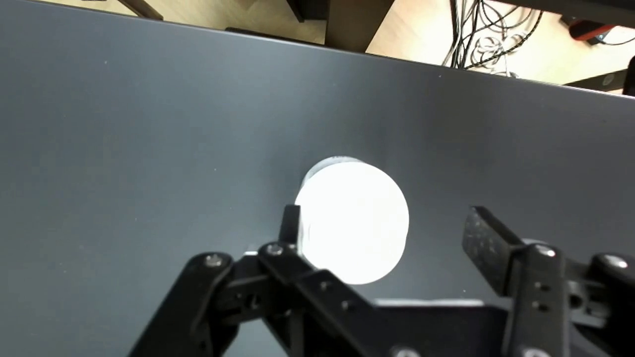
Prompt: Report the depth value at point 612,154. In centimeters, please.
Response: around 24.6 centimeters

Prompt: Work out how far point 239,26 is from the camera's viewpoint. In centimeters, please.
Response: around 96.3 centimeters

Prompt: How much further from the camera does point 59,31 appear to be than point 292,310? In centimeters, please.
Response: around 13.4 centimeters

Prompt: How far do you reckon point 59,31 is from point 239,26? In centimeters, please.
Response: around 79.7 centimeters

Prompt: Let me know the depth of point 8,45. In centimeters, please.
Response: around 23.3 centimeters

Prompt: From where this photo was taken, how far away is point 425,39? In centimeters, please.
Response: around 97.7 centimeters

